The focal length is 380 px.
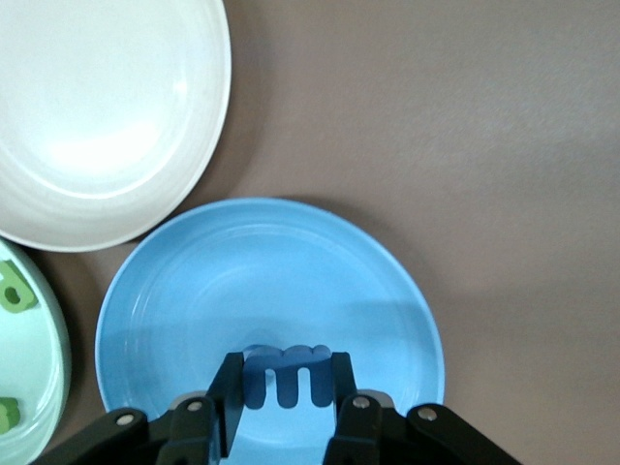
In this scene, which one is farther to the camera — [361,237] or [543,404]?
[543,404]

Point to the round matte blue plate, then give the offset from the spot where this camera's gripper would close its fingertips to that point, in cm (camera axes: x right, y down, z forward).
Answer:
(280,290), offset (-0.8, -2.6, 6.0)

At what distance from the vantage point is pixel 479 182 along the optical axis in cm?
20.7

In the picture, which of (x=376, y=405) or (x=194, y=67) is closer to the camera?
(x=376, y=405)

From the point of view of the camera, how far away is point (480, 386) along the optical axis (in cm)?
22.4

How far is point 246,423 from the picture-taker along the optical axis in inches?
9.41

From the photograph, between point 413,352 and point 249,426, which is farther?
point 249,426

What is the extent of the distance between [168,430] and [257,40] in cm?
19.6

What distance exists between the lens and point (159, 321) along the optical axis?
23.1 cm

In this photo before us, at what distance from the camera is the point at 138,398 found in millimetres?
233

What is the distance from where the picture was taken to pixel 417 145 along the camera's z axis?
209 millimetres

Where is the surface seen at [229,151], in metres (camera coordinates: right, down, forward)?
(-0.049, -0.049, 0.222)

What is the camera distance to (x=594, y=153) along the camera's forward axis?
0.20 meters

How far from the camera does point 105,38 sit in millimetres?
218

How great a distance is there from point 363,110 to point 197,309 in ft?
0.51

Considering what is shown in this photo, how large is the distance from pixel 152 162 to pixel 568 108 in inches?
9.21

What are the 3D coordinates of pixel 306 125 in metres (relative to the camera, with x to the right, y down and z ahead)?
(-0.003, -0.062, 0.214)

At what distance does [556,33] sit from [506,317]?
0.15 meters
